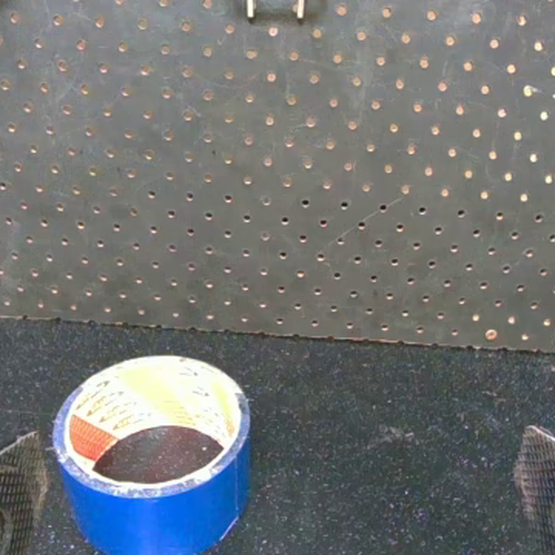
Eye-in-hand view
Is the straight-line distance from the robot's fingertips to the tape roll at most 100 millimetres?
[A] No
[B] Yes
[A] No
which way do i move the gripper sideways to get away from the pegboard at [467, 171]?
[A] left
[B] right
[A] left
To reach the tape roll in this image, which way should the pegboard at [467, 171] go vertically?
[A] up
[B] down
[B] down
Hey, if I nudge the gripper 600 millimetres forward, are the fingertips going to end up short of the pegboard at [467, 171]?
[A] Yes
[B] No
[B] No
